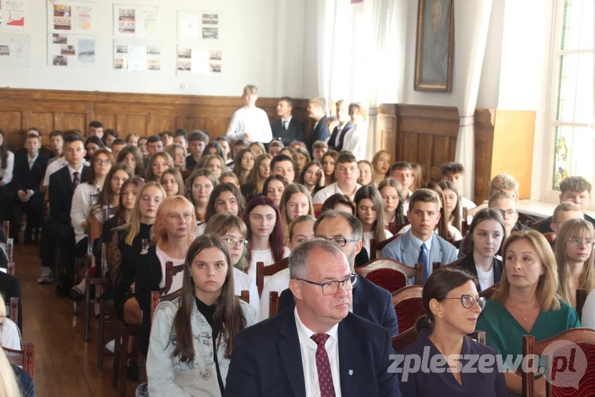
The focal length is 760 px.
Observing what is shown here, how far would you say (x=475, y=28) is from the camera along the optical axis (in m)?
8.44

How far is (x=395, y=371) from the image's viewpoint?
8.85 feet

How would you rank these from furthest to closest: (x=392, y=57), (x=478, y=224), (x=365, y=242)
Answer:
(x=392, y=57) → (x=365, y=242) → (x=478, y=224)

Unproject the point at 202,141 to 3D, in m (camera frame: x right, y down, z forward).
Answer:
(-1.27, -0.75, 10.05)

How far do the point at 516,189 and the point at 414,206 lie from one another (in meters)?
1.90

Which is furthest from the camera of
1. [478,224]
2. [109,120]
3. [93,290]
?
[109,120]

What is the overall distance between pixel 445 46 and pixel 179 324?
7.00 metres

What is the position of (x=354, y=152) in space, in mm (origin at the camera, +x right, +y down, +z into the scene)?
(808, -650, 10766)

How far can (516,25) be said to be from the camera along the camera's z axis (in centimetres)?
827

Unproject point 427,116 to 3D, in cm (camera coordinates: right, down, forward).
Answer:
(168, -106, 983)

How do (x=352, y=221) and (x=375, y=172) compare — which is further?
(x=375, y=172)

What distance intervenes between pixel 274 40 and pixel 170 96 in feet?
7.49

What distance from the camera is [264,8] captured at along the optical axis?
1420cm

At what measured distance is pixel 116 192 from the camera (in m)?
6.61

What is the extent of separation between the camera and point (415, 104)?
33.3ft

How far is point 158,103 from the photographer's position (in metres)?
13.7

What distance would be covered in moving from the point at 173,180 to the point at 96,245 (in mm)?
950

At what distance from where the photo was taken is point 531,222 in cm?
671

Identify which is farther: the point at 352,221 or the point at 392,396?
the point at 352,221

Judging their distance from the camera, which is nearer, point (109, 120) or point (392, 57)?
point (392, 57)

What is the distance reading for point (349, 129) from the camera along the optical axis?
1091 centimetres

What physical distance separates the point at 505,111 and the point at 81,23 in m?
8.05

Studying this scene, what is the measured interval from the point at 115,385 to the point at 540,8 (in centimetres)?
600
